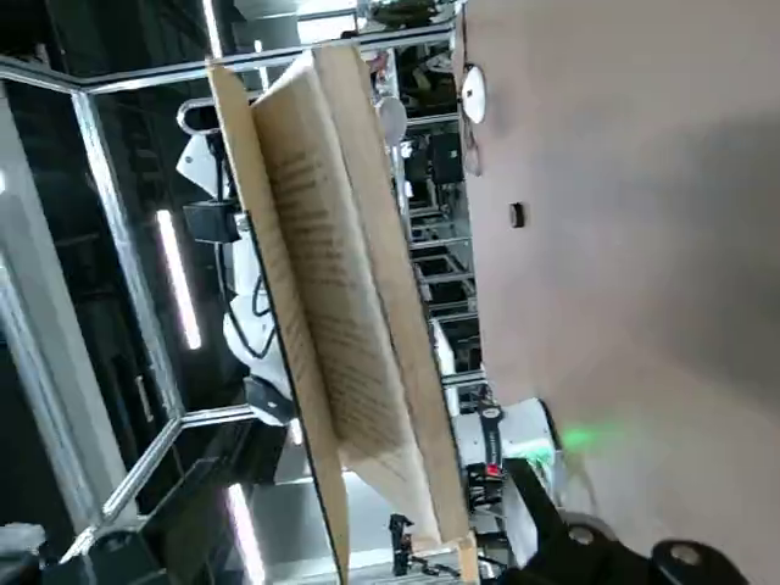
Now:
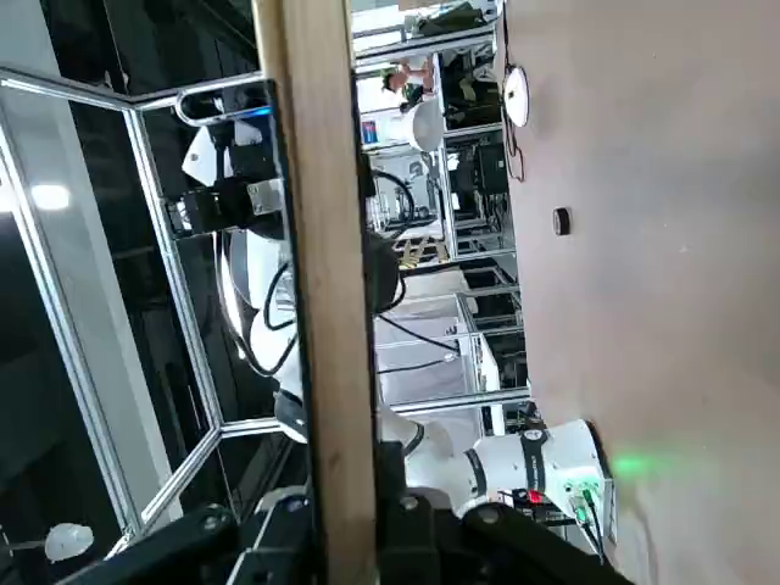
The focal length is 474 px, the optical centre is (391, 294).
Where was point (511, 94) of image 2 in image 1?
[469, 92]
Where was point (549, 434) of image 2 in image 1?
[505, 412]
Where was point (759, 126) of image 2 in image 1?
[686, 143]
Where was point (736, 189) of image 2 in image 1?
[668, 195]
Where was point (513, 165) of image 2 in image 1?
[470, 159]
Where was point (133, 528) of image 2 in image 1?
[96, 521]
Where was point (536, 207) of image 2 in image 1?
[491, 200]
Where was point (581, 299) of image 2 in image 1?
[535, 287]
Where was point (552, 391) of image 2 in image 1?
[509, 372]
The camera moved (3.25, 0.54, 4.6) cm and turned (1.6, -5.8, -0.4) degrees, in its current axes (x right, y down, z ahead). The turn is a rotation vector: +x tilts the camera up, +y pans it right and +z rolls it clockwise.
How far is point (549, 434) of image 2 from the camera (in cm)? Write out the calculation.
Match in image 1: (505, 412)
Lens distortion: small
Without the rotation = (505, 412) rotated by (-1.6, 5.8, 0.4) degrees = (557, 431)
Parallax in x = 557 - 549 = 8 px, too small to triangulate
Depth by eye ≈ 98.5 cm
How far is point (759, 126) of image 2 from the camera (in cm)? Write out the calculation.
Match in image 1: (686, 143)
Lens distortion: small
Without the rotation = (686, 143) rotated by (-1.6, 5.8, 0.4) degrees = (755, 149)
Parallax in y = 149 - 126 = 23 px
Pixels from centre = 149 - 294 = -145 px
Depth = (focal length × move down - pixels from centre × move ahead) / parallax = (474 × 0.54 - (-145) × 4.6) / 23 = (255.96 - (-667)) / 23 = 922.96 / 23 = 40.1 cm
